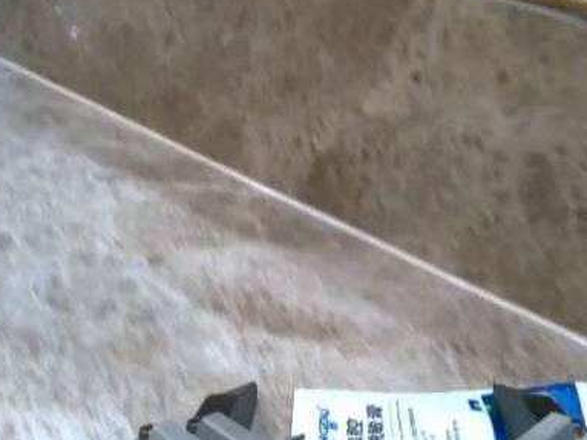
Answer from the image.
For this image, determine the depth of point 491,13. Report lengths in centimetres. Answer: Looks like 23.6 centimetres.
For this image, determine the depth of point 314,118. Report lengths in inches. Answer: The camera is 12.1 inches from point 314,118.
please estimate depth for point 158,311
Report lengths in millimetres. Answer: The depth is 254 millimetres.
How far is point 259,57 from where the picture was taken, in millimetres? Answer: Approximately 319 millimetres.
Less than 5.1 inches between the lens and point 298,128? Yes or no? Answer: No
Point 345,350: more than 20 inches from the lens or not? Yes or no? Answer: No
